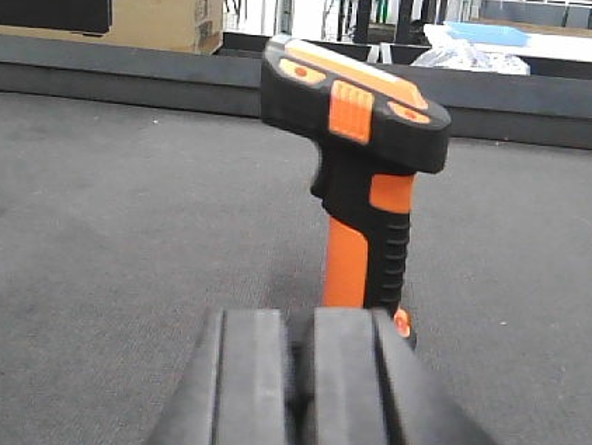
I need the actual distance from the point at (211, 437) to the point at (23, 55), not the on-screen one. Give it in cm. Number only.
95.6
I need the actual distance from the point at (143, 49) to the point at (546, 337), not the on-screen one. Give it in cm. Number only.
65.7
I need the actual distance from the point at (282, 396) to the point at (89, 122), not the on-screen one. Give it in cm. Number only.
81.2
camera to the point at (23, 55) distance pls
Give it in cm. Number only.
93.3
